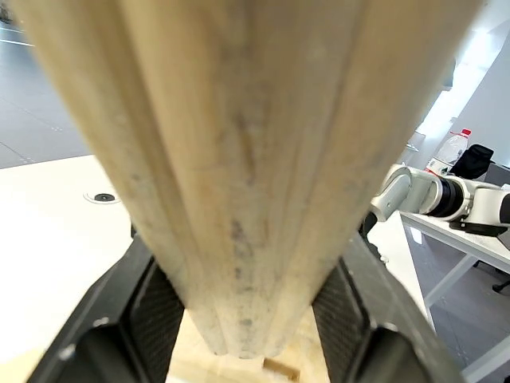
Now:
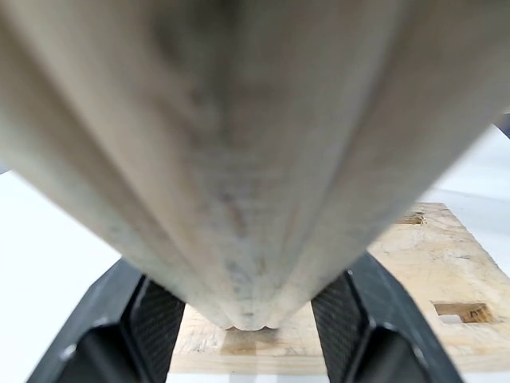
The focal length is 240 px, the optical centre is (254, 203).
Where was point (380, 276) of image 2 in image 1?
on the gripper
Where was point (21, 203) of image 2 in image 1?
[40, 207]
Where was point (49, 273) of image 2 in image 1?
[49, 263]
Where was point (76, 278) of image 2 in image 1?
[66, 273]
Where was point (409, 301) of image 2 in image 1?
on the gripper
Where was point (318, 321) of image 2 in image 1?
on the gripper
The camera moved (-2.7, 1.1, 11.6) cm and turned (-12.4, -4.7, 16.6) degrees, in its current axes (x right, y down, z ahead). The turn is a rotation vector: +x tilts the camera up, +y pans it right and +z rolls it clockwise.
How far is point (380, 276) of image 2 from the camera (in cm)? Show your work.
Match in image 1: it moves with the camera, so can't triangulate
Depth by eye ≈ 6.0 cm
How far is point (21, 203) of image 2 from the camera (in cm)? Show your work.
Match in image 1: (40, 207)
Lens distortion: small
Corrected for the turn = (40, 207) rotated by (12.4, 4.7, -16.6) degrees = (76, 211)
Shift in x = 76 - 21 = 55 px
Pixels from centre = 76 - 254 = -178 px
Depth = (focal length × move right - pixels from centre × move ahead) / shift = (240 × (-2.7) - (-178) × 11.6) / 55 = (-648 - (-2064.8)) / 55 = 1416.8 / 55 = 25.8 cm
